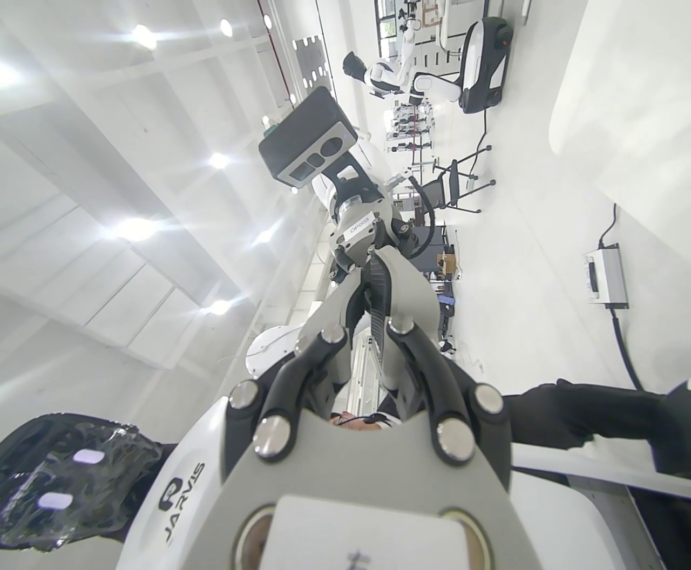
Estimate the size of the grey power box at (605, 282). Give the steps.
Actual size ≈ 25.3 cm
Edges: (600, 248), (609, 306)
Size in the image = sqrt((609 - 600)^2 + (306 - 248)^2) = 59 px
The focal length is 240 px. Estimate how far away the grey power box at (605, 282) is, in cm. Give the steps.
Distance from the camera = focal length * actual size / size in the image = 240 * 25.3 / 59 = 102.9 cm
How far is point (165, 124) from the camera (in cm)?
382.4
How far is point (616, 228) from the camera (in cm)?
105.4
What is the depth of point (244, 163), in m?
4.97
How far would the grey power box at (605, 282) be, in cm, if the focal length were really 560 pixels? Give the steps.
Distance from the camera = focal length * actual size / size in the image = 560 * 25.3 / 59 = 240.1 cm
